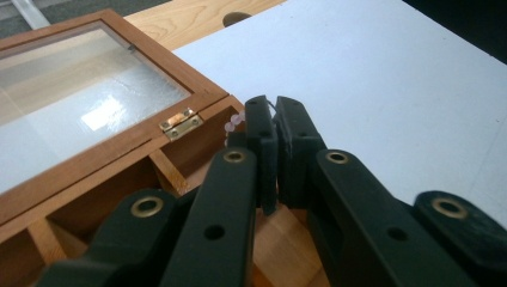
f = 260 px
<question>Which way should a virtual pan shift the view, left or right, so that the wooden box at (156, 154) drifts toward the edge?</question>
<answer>right</answer>
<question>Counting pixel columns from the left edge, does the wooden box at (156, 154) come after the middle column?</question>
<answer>no</answer>
